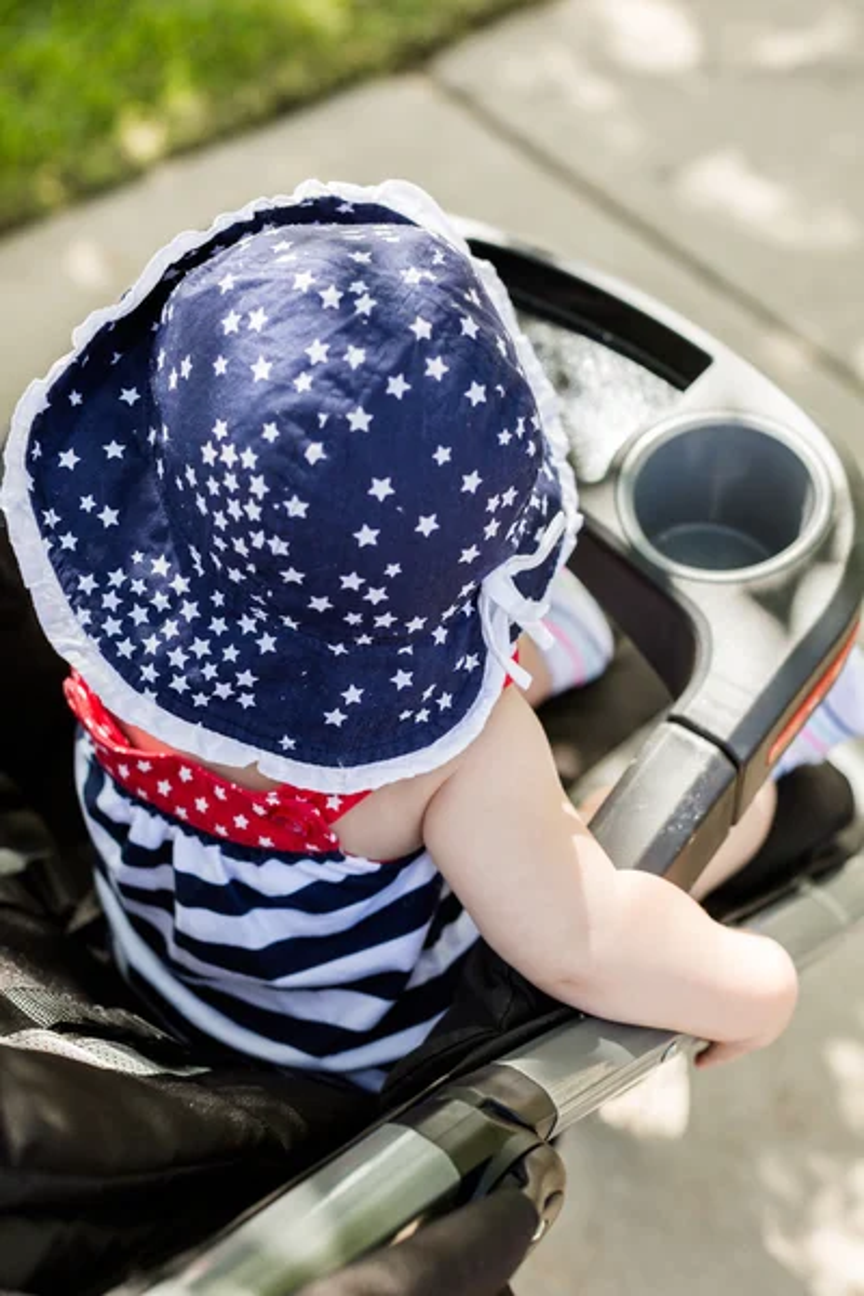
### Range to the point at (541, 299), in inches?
Roughly 42.9 in.

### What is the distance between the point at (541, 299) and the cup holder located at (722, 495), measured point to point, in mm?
Roughly 124 mm.

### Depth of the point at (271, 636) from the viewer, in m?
Roughly 0.838 m.

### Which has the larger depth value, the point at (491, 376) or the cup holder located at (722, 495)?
The cup holder located at (722, 495).

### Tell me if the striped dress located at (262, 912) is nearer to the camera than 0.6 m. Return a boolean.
False

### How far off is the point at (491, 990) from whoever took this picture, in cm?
Roughly 93.8 cm.

